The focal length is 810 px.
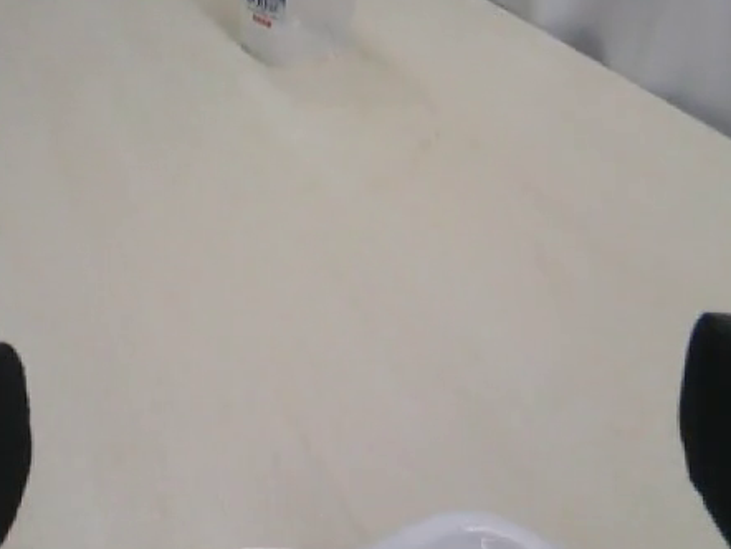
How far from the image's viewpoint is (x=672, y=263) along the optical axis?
1.272 ft

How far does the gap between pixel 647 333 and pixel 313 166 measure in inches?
6.91

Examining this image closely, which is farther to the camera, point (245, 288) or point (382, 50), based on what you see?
point (382, 50)

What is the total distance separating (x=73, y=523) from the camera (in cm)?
25.1

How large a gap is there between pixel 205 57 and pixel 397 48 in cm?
12.8

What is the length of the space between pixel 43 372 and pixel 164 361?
1.66 inches

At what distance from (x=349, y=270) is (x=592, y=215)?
134mm

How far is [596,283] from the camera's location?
0.37m

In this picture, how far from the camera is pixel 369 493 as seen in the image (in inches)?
10.74

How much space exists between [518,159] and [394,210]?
3.56 inches

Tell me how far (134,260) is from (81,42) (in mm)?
222

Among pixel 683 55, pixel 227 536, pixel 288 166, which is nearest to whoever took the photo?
pixel 227 536

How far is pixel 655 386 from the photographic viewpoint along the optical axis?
32.7 centimetres

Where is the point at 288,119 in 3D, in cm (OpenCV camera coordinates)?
(-4.3, -8.6, 44.7)

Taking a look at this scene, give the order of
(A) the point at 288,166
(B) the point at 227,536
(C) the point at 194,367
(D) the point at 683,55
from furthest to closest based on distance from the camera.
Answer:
(D) the point at 683,55 > (A) the point at 288,166 > (C) the point at 194,367 > (B) the point at 227,536

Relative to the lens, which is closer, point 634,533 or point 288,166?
point 634,533

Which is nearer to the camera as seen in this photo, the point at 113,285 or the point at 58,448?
the point at 58,448

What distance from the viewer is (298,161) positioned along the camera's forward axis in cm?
41.5

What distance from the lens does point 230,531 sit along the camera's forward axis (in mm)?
257

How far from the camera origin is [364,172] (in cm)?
41.4

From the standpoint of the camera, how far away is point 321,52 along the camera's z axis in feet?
1.65

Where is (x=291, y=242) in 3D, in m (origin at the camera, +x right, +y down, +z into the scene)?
(-0.033, -0.014, 0.364)

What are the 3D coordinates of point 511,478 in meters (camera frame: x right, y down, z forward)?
(0.049, 0.068, 0.285)
